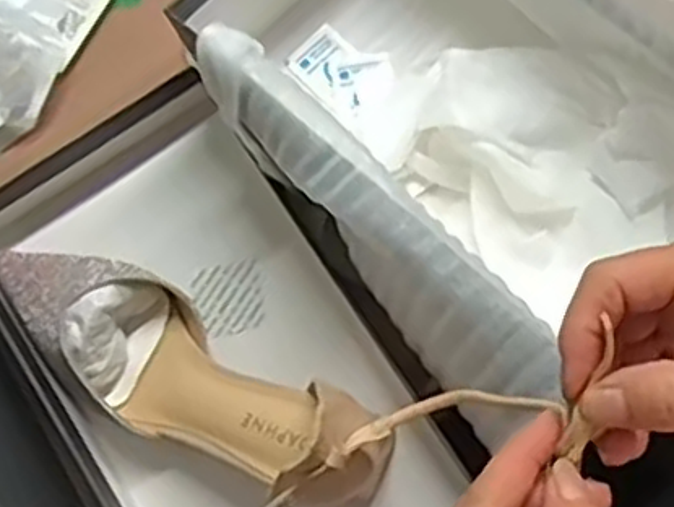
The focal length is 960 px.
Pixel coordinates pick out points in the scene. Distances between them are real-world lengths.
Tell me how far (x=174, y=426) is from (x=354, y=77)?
21.9 cm

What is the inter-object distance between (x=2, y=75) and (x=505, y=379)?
0.34m

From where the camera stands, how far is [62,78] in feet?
1.97

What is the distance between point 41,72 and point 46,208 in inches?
3.12

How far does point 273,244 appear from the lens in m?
0.56

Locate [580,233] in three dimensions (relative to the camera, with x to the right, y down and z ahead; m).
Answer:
(0.132, -0.011, 0.508)

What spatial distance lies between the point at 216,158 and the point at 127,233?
0.07m

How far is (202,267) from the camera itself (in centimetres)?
56.5

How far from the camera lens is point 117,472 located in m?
0.54

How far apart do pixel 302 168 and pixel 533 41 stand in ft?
0.53

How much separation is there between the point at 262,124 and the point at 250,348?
134mm

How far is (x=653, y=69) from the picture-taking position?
477 mm

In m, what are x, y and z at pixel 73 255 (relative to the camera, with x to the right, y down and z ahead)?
(-0.141, 0.001, 0.551)

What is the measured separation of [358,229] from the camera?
0.46 metres

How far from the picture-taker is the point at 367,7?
0.57 meters

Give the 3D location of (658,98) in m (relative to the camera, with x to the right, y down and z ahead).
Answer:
(0.166, -0.080, 0.479)

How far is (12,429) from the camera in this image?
1.723ft

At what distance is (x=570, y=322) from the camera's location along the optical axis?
31.5cm

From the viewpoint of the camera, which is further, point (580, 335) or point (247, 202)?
point (247, 202)
